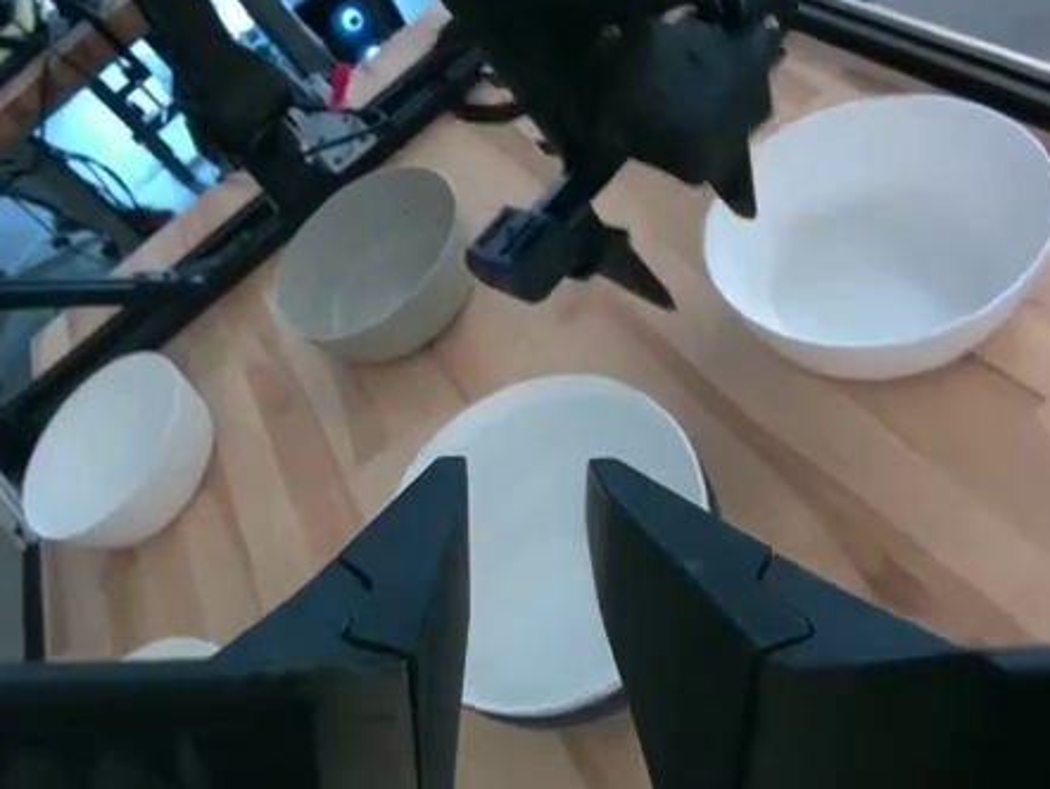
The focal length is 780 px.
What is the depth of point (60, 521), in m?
0.579
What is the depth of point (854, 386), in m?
0.401
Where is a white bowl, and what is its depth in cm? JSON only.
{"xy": [880, 269], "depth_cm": 42.9}
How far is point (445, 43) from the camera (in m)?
0.755
